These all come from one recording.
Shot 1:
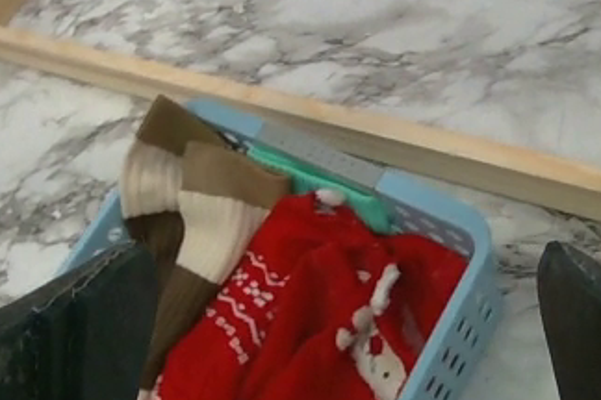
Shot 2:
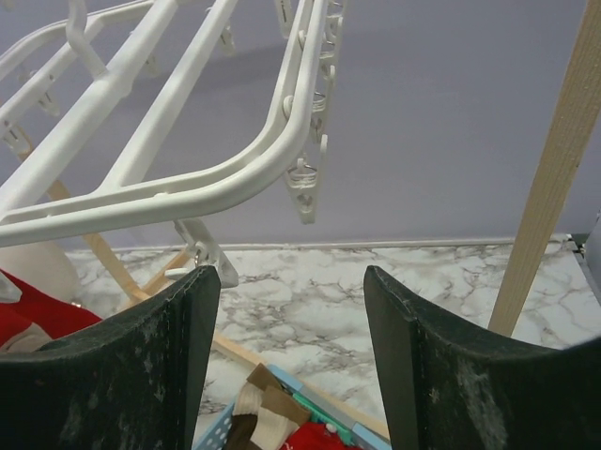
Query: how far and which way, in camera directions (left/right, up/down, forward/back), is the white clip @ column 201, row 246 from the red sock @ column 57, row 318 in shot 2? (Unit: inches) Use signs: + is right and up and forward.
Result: (8.7, 3.6, -8.4)
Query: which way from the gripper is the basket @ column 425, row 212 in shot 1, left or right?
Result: right
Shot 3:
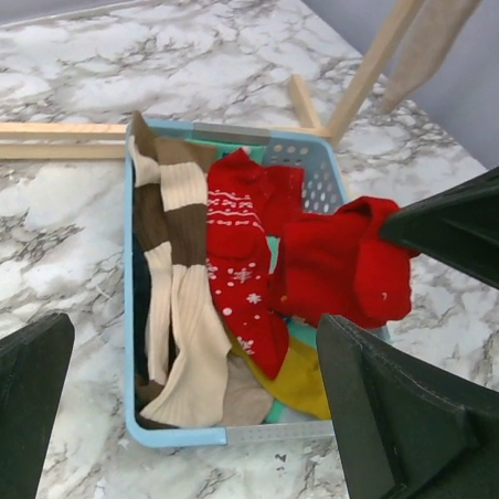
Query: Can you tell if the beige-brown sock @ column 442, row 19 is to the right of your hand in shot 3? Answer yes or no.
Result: Yes
